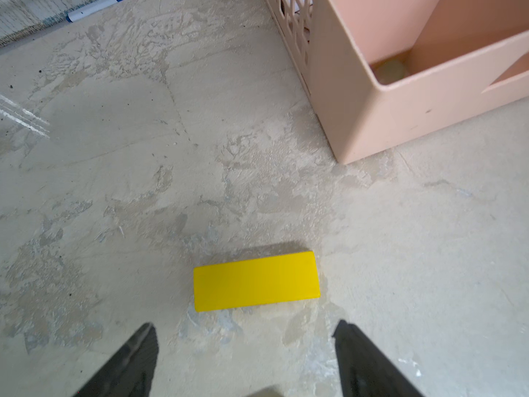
Physically, the yellow plank near column 280, row 278 is about 90 millimeters in length.
The depth at the yellow plank near column 280, row 278 is 173 millimeters.
